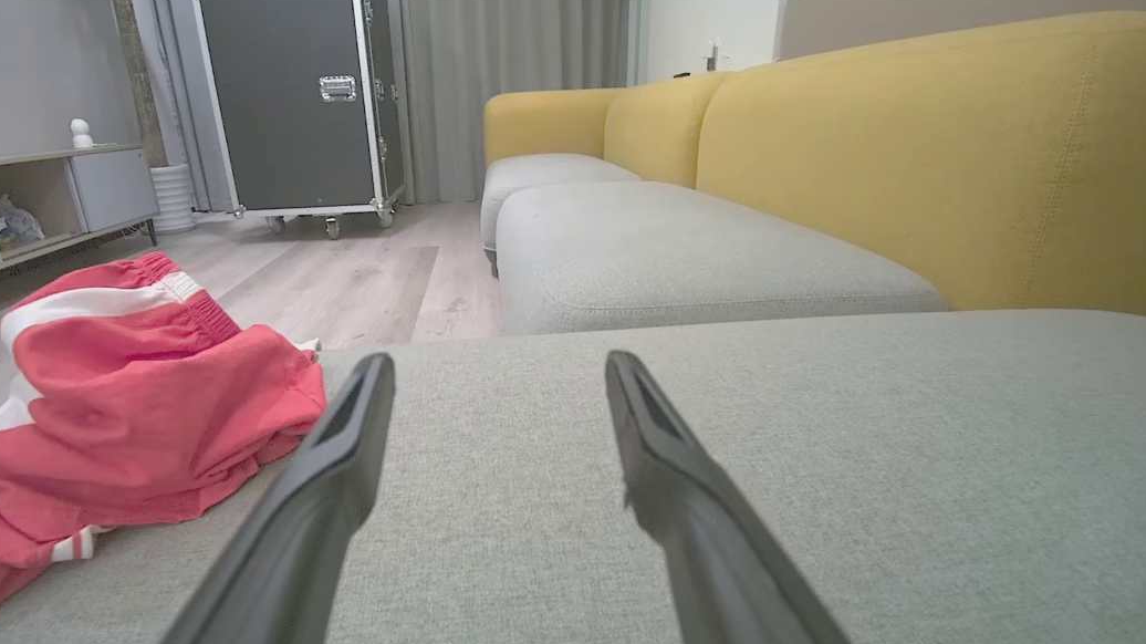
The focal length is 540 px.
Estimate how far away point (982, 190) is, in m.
0.698
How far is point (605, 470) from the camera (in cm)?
28.9
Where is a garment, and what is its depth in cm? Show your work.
Location: (165, 397)
Edges: (6, 315), (147, 522)
Apparent size = √((147 - 6)² + (522 - 315)²) = 250 px
Physical size ≈ 12.5 cm
Distance = focal length · physical size / apparent size = 540 · 12.5 / 250 = 27.0 cm
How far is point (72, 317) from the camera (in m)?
0.270
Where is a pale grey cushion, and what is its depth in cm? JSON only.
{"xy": [626, 253], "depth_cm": 80.2}
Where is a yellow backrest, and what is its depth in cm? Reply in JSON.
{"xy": [986, 151], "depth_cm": 69.2}
